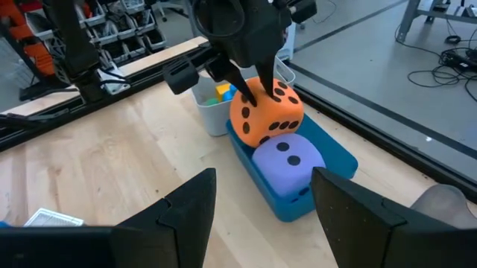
Is the gripper's horizontal pixel coordinate larger or smaller than the purple die near (x=287, y=161)'s, when x is measured from the left edge of the camera image?
smaller
The teal tray near (x=332, y=152) lands on which side, right or left, if the image is flipped top-to-bottom?
right
